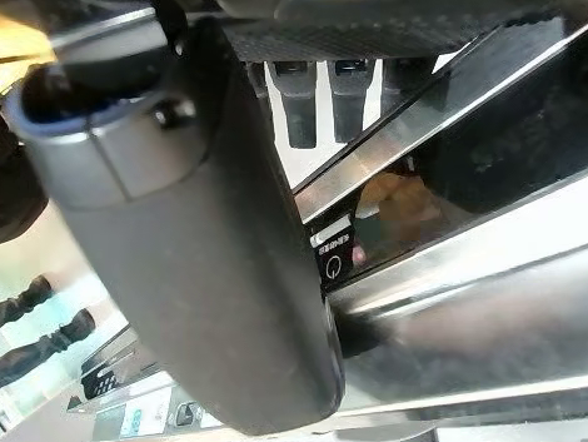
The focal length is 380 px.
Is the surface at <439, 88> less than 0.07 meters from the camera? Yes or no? no
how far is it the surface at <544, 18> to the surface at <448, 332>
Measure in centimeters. Straight line: 7.0 centimeters.
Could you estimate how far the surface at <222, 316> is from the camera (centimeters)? Maybe 7.6 centimeters.
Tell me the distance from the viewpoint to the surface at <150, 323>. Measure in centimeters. Around 8.1 centimeters.
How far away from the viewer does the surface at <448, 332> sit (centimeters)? I'd say 8.9 centimeters.
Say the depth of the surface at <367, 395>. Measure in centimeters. The depth is 10.8 centimeters.
